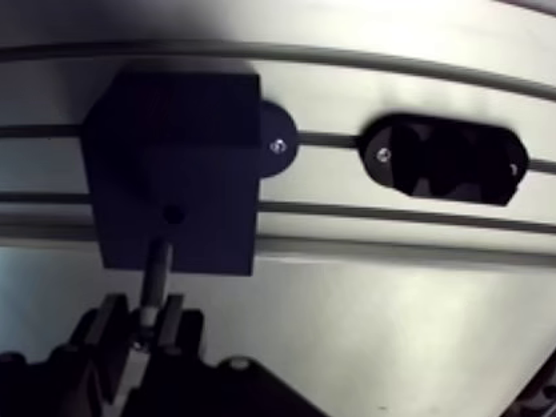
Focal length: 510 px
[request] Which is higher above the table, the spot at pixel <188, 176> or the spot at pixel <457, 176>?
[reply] The spot at pixel <188, 176>
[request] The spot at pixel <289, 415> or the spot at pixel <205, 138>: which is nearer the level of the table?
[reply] The spot at pixel <205, 138>
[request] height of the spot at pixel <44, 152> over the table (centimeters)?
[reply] 0.0 centimeters
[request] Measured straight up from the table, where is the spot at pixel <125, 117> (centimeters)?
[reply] 4.8 centimeters
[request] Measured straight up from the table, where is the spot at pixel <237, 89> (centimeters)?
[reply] 1.8 centimeters
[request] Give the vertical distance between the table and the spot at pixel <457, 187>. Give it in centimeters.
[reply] 3.8 centimeters
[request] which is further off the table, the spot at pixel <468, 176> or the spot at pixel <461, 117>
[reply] The spot at pixel <468, 176>
